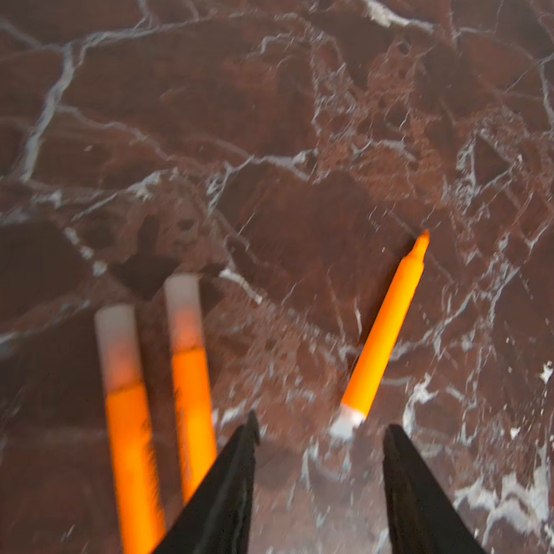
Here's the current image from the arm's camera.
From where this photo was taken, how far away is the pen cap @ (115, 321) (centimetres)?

roughly 16.0 centimetres

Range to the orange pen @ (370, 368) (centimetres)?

roughly 19.0 centimetres

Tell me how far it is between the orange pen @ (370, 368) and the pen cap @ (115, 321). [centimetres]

roughly 13.0 centimetres

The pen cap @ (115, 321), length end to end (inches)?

roughly 1.4 inches

